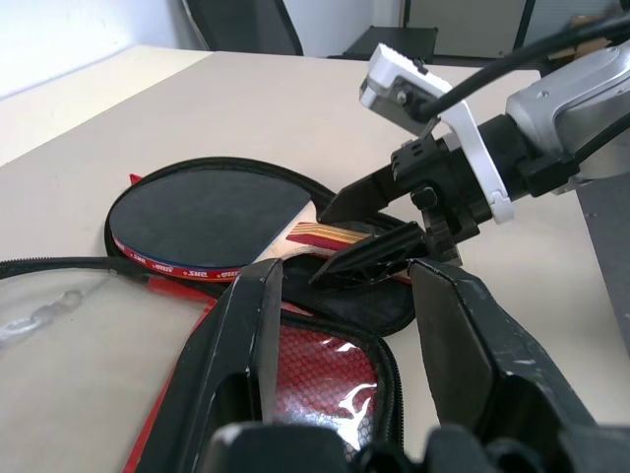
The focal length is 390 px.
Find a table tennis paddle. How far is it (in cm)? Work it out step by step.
Pixel: (200, 224)
Edge pixels: (110, 225), (324, 225)
Size in the image = 324 - 110 = 214 px
Actual size ~ 15.9 cm
Distance = focal length * actual size / size in the image = 390 * 15.9 / 214 = 29.0 cm
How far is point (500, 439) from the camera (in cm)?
6.7
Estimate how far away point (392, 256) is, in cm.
22.3
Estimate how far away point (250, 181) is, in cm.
33.5
